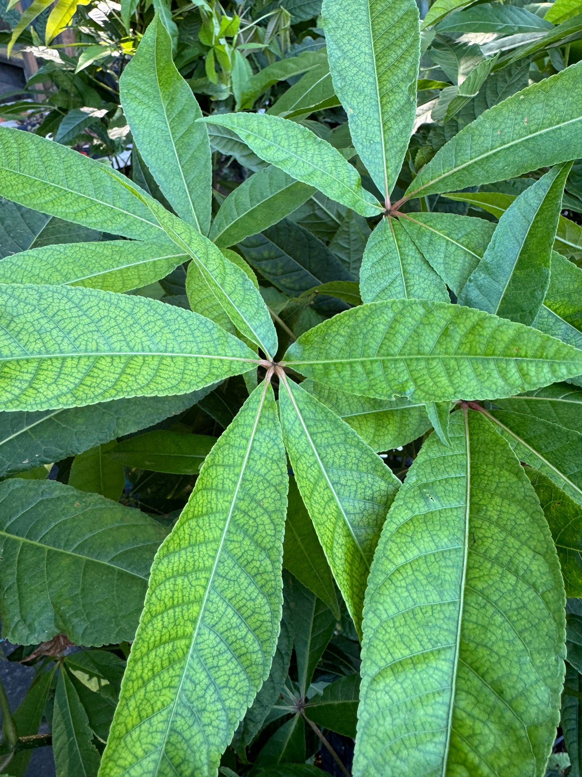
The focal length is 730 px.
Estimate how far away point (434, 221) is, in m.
0.312
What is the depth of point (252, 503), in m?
0.266
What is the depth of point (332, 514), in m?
0.266
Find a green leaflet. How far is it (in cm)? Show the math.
Position in the image: (338, 488)
Endpoints: (293, 383), (359, 630)
Size in pixels = √((359 − 293)² + (630 − 383)²) = 256 px
Real size ≈ 9.5 cm
Depth = focal length × real size ÷ size in pixels = 730 × 9.5 ÷ 256 = 27.1 cm
